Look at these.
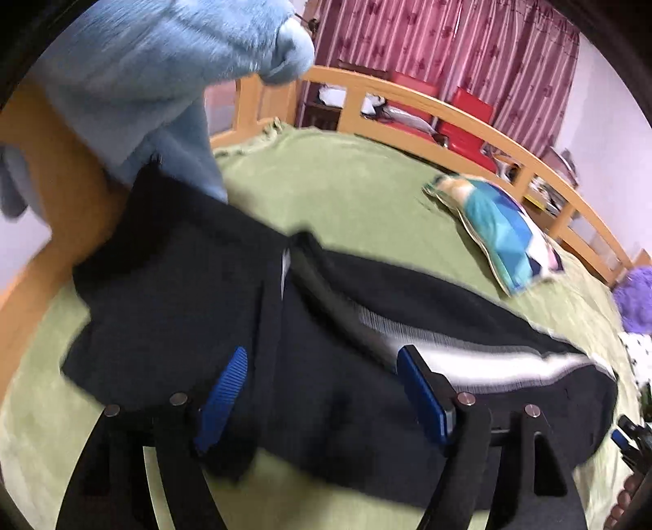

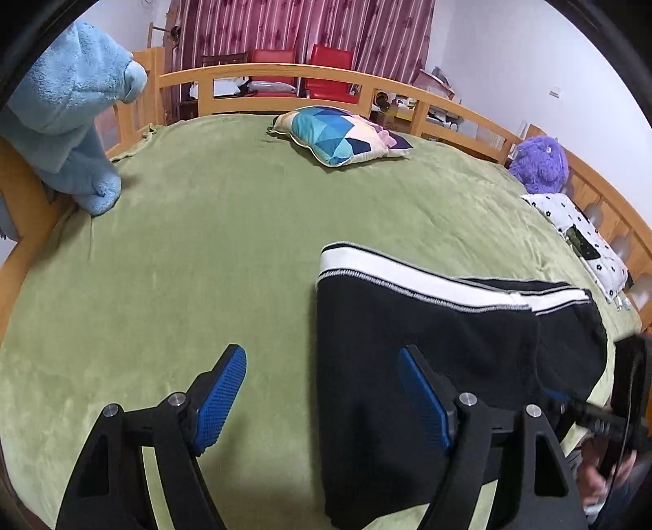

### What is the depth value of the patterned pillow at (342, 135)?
55 centimeters.

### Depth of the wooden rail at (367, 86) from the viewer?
78 centimeters.

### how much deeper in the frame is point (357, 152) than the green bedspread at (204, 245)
23 centimeters.

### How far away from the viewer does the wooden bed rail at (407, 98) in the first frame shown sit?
60 centimeters.

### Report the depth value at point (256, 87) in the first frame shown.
52 centimeters.

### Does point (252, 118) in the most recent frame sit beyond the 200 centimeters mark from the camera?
No.

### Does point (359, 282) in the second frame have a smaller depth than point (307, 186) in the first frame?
Yes.

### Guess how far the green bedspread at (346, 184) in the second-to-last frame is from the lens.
53 centimeters.

